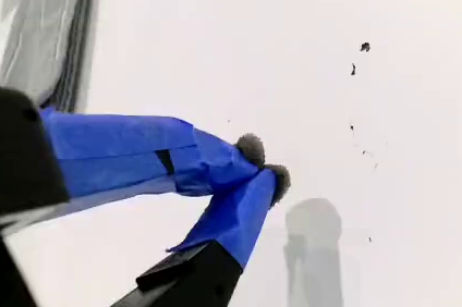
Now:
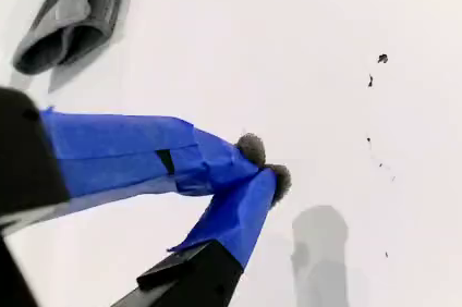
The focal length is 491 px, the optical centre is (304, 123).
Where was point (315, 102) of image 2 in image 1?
[300, 94]
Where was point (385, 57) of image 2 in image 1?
[367, 45]
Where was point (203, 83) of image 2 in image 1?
[185, 77]
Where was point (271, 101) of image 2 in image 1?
[256, 94]
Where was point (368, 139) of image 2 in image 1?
[352, 127]
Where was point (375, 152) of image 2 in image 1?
[359, 140]
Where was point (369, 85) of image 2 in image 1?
[352, 73]
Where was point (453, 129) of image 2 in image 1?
[439, 117]
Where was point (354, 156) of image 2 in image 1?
[342, 147]
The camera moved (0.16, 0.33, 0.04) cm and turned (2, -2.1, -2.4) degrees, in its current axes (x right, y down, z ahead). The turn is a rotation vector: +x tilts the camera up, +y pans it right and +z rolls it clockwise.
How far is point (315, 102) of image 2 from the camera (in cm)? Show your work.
Match in image 1: (300, 94)
Lens distortion: small
With the camera's turn undone = (300, 94) rotated by (-2, 2.1, 2.4) degrees = (319, 111)
Shift in y = 111 - 102 = 9 px, too small to triangulate
Estimated depth ≈ 18.3 cm
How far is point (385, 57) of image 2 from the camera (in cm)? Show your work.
Match in image 1: (367, 45)
Lens distortion: small
With the camera's turn undone = (367, 45) rotated by (-2, 2.1, 2.4) degrees = (388, 65)
Shift in y = 65 - 57 = 8 px, too small to triangulate
Estimated depth ≈ 17.0 cm
